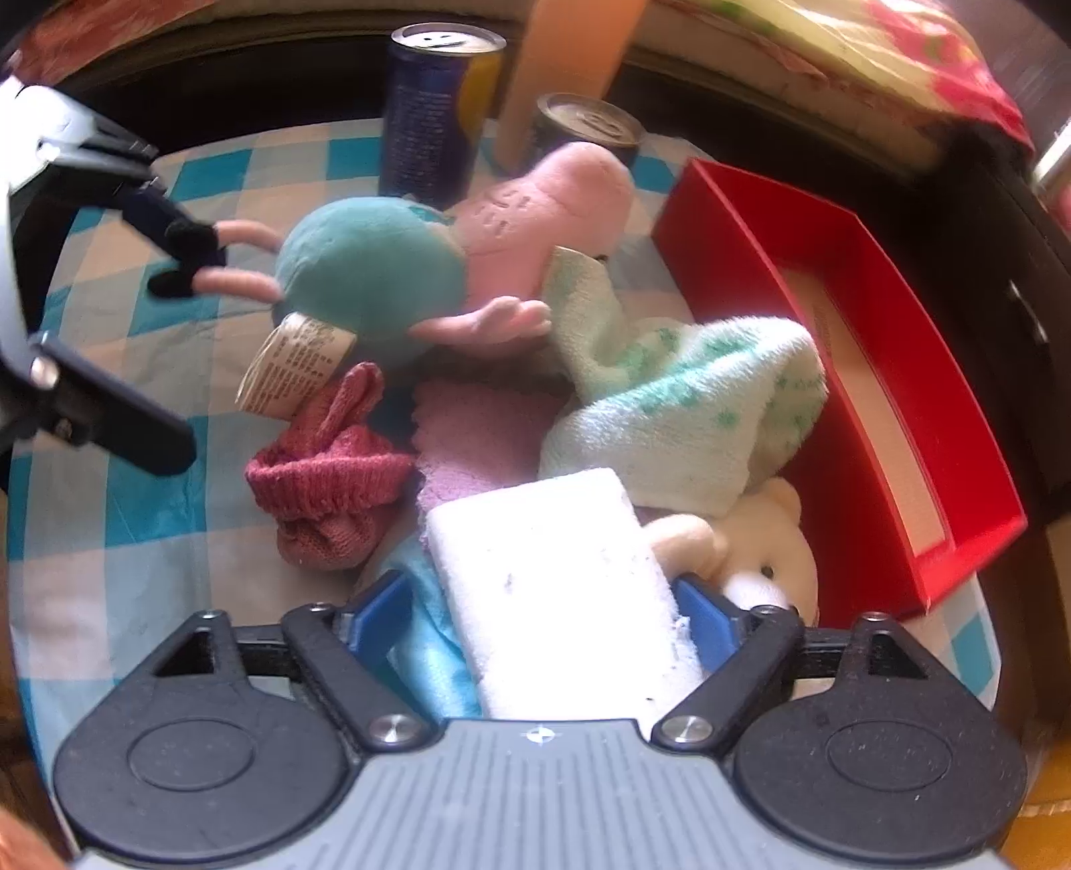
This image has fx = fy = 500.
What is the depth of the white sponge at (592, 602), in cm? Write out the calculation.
Actual size: about 5.5 cm
Opposite edges: (463, 646), (666, 578)
Size in pixels = sqrt((666 - 463)^2 + (646 - 578)^2) = 214 px
Depth = focal length * actual size / size in pixels = 500 * 5.5 / 214 = 12.9 cm
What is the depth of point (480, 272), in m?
0.175
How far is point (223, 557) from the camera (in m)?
0.164
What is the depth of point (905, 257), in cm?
59.1
